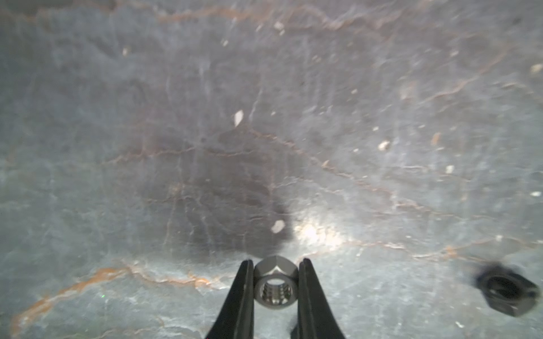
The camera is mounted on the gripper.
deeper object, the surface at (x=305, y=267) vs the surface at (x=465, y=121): the surface at (x=465, y=121)
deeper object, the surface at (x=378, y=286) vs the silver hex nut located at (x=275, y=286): the surface at (x=378, y=286)
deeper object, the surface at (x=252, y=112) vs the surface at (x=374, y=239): the surface at (x=374, y=239)
